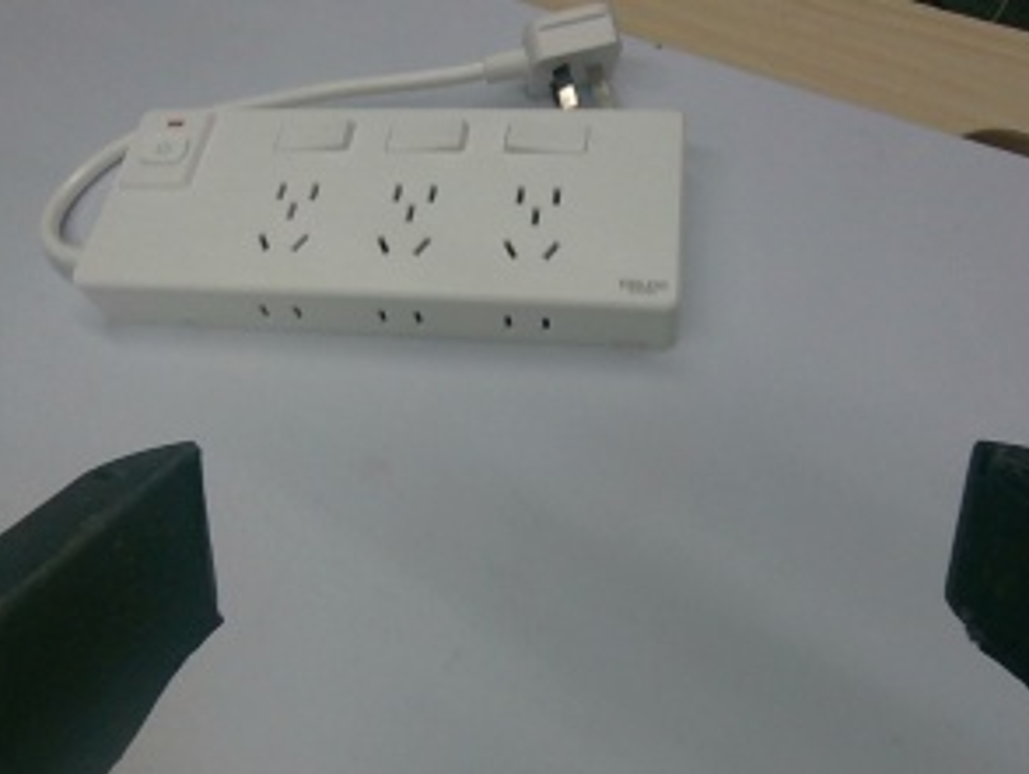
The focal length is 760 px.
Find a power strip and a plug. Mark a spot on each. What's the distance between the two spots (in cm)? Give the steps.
Power strip: pixel (418, 222), depth ≈ 26.2 cm
Plug: pixel (572, 40), depth ≈ 28.5 cm
Offset in the image plane ≈ 9.3 cm
Depth offset = 28.5 - 26.2 = 2.3 cm
Straight-line distance = √(offset in the image plane² + depth offset²) = √(9.3² + 2.3²) = 9.6 cm
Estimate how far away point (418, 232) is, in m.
0.260
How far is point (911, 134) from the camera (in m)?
0.285
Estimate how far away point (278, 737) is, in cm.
21.6
